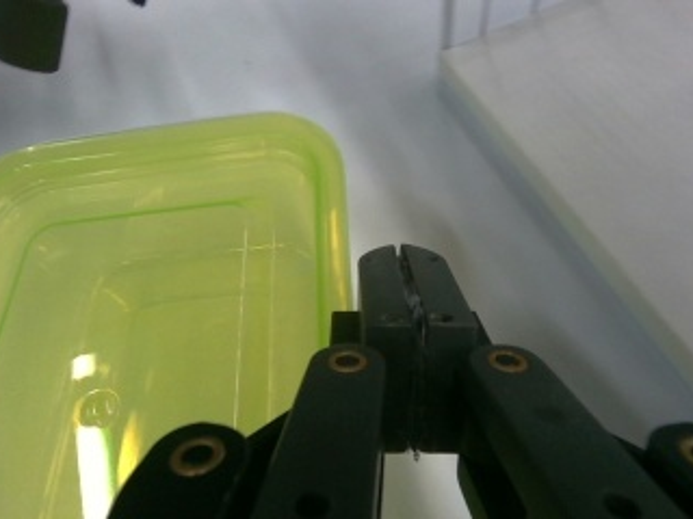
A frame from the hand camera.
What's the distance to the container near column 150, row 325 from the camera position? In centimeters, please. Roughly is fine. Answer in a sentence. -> I'd estimate 16 centimeters.
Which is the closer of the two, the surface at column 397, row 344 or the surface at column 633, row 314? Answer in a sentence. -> The surface at column 397, row 344 is the nearer one.
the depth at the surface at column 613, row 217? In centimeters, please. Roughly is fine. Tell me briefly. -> 14 centimeters or so.
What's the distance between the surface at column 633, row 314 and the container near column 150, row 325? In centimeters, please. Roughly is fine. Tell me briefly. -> About 16 centimeters.
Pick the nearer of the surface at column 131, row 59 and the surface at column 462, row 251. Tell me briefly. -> Closer: the surface at column 462, row 251
